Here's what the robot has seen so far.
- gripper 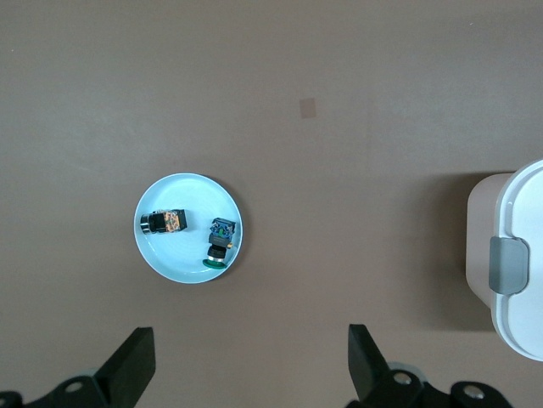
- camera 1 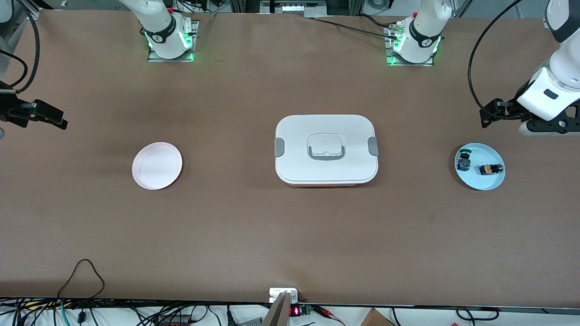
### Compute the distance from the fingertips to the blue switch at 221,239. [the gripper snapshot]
Approximately 372 mm

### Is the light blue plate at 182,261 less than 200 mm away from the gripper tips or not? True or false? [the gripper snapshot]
False

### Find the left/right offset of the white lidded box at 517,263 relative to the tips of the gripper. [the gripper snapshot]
282 mm to the right

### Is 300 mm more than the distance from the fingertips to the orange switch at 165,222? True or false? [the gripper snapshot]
False

